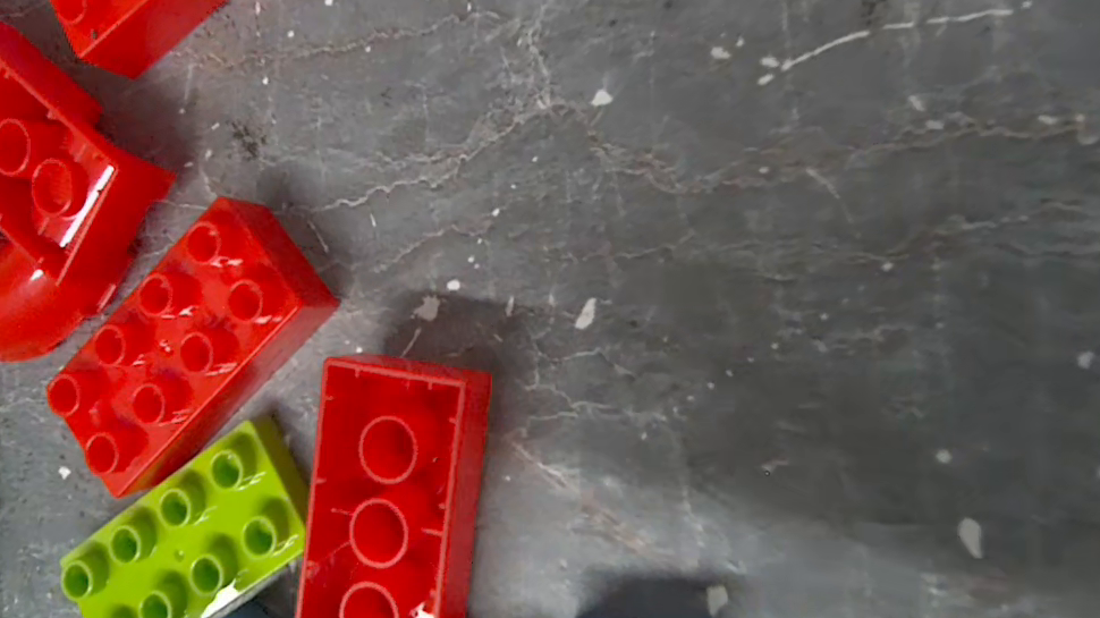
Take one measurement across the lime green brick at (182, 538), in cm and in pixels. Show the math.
Real size ≈ 3.2 cm
Endpoints: (149, 493), (233, 607)
Size in pixels = √((233 - 149)² + (607 - 493)²) = 142 px
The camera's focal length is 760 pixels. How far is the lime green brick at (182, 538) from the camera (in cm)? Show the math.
Depth = focal length × real size / size in pixels = 760 × 3.2 / 142 = 17.1 cm
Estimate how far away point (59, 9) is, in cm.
17.9
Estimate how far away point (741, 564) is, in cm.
15.9
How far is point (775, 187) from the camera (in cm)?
16.0
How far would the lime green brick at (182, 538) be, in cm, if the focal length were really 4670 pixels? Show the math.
Depth = focal length × real size / size in pixels = 4670 × 3.2 / 142 = 105.2 cm
